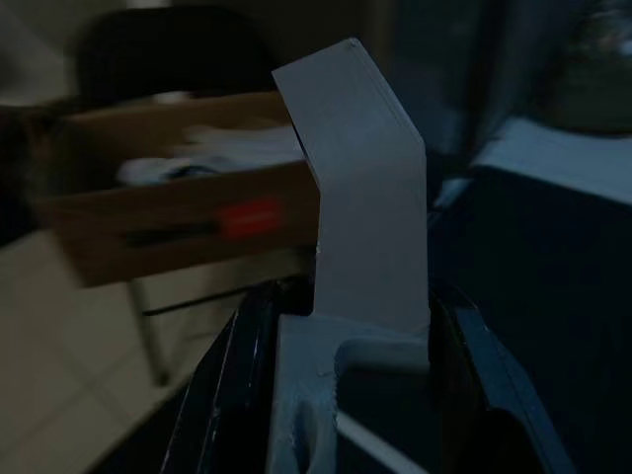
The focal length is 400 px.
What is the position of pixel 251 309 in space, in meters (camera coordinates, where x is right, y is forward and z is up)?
(-0.014, 0.088, -0.017)

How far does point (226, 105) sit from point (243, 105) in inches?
1.36

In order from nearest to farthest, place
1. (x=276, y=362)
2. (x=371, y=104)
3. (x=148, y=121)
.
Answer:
(x=276, y=362) → (x=371, y=104) → (x=148, y=121)

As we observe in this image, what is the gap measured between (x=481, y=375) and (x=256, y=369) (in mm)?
37

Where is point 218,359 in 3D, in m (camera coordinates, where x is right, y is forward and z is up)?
(-0.018, 0.073, -0.024)

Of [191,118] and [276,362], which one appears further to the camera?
[191,118]

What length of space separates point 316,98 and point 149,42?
2.975 feet

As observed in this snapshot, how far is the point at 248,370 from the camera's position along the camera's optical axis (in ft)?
0.22

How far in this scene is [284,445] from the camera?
61 millimetres

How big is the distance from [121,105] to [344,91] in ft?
3.00

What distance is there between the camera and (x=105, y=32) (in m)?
0.85

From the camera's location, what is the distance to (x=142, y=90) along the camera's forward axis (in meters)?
0.89

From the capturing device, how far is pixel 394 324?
8.2 centimetres

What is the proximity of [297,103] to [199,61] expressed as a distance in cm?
88.0

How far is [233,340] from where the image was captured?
77 mm

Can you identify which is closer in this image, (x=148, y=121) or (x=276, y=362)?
(x=276, y=362)

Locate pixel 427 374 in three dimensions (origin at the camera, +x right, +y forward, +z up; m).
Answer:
(0.024, 0.085, -0.030)

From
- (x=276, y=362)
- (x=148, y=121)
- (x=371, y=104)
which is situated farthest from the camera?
(x=148, y=121)

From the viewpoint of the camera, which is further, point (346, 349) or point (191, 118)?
point (191, 118)

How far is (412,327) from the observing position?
3.20 inches

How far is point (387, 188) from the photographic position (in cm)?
9.8

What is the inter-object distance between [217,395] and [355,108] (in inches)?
3.38

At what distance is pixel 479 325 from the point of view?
3.21 inches
